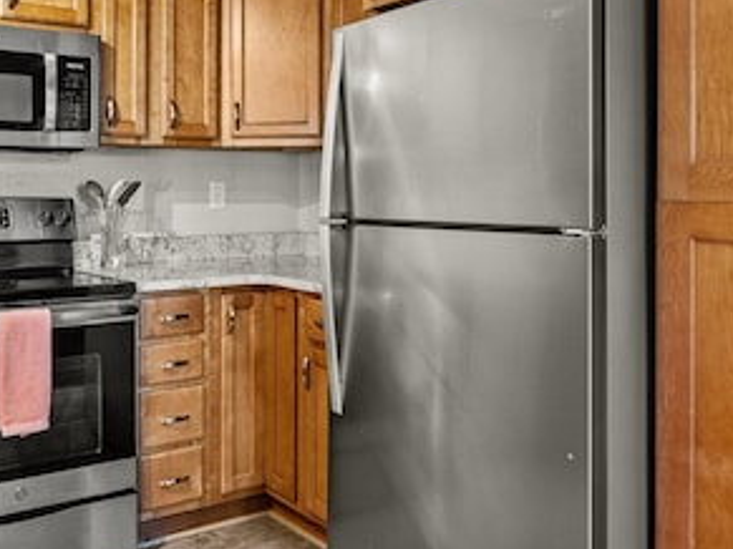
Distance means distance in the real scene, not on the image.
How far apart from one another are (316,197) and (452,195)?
1.87m

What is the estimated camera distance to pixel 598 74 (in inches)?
76.5

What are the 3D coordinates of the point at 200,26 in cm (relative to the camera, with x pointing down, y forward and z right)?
(-99, 335, -66)

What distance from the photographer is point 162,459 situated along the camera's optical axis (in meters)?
3.11

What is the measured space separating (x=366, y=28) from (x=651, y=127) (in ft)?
2.70

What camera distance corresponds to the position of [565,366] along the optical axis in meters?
2.04

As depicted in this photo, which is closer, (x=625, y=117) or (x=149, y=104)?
(x=625, y=117)

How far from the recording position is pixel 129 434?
291 cm

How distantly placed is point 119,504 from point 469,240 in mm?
1520

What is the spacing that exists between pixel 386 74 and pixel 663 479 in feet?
3.90

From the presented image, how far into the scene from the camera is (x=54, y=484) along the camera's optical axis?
2.72 metres

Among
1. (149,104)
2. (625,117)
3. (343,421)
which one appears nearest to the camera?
(625,117)

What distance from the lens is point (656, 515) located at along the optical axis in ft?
7.02

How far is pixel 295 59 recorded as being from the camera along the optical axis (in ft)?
11.4

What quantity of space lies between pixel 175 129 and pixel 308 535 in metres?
1.60

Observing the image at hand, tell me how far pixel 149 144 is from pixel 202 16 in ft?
1.86

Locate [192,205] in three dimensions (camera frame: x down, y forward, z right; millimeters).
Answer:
(-305, 3761, -768)

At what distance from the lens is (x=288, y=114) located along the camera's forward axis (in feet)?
11.5

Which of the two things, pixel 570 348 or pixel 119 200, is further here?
pixel 119 200

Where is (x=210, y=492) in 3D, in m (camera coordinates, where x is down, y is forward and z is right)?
(0.80, 3.26, -0.59)

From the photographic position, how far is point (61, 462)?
2.74 m

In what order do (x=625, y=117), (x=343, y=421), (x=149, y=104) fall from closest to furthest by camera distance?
(x=625, y=117), (x=343, y=421), (x=149, y=104)
